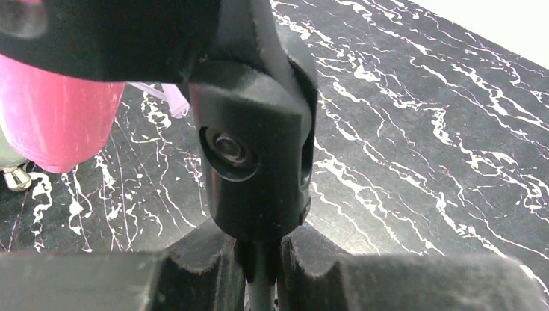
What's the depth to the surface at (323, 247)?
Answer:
The camera sees the surface at (323, 247) at a depth of 8.3 cm.
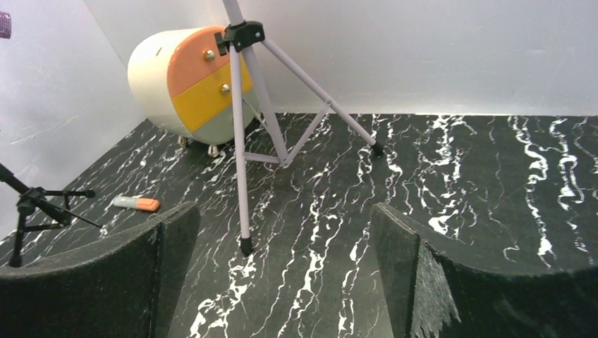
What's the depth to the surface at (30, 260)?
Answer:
The camera sees the surface at (30, 260) at a depth of 59.1 cm.
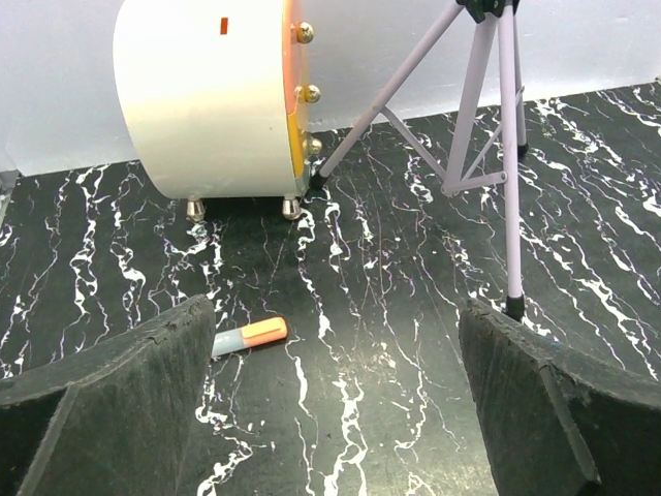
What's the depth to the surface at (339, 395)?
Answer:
The camera sees the surface at (339, 395) at a depth of 43.1 cm.
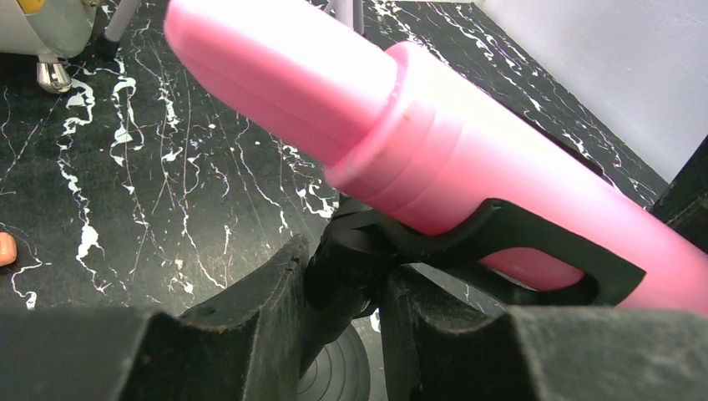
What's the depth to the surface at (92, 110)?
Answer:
The camera sees the surface at (92, 110) at a depth of 33.5 cm.
